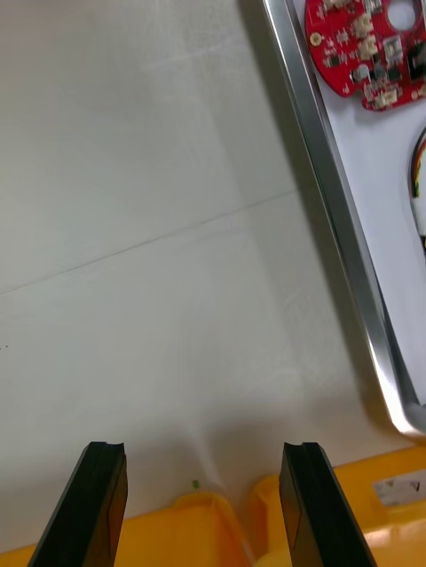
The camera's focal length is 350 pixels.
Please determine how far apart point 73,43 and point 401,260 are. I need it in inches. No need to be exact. The distance from point 73,43 to point 401,260 is 9 inches.
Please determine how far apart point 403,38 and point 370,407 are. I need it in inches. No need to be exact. The distance from point 403,38 to point 370,407 is 9 inches.
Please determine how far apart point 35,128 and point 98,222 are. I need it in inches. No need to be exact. The distance from point 35,128 to point 98,222 is 3 inches.
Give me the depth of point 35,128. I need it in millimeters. Relative to the camera, point 35,128 sits at a depth of 213 millimeters.
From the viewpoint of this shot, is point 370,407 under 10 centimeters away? nope
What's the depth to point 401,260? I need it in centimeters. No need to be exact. In camera coordinates, point 401,260 has a depth of 23 centimeters.
